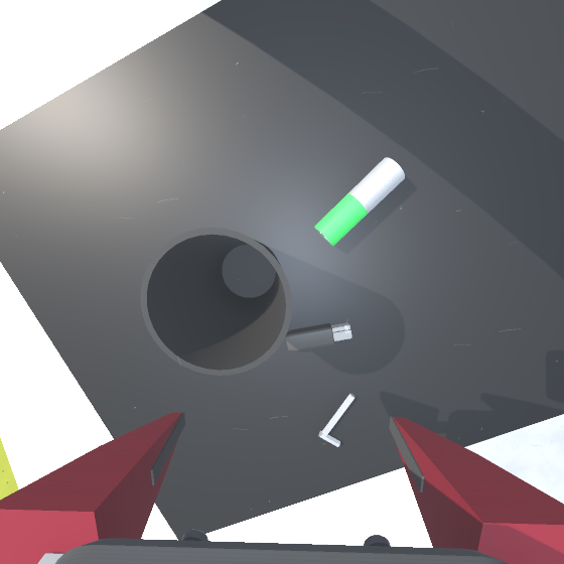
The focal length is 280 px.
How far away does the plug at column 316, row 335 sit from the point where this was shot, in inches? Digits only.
8.9
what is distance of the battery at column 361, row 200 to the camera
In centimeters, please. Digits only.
19.7
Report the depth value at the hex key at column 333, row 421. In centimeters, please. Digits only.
25.0
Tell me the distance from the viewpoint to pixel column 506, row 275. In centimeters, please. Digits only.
22.4
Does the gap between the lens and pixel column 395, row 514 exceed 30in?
Nope
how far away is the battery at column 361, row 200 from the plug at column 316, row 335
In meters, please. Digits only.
0.110
